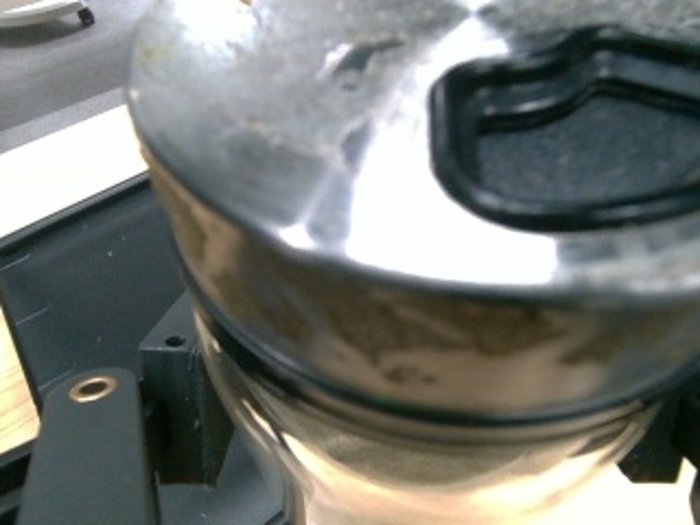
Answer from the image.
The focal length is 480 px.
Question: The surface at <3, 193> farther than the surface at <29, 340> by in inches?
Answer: The surface at <3, 193> is farther by 2.4 inches.

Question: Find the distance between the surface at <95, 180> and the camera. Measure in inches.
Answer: About 10.6 inches from the camera.

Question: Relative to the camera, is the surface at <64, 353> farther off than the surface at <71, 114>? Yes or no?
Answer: no

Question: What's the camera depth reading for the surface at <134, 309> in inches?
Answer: I'd estimate 8.4 inches.

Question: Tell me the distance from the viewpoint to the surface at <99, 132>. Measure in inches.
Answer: Maybe 11.7 inches.

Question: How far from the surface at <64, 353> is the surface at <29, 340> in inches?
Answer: The distance is about 0.8 inches.

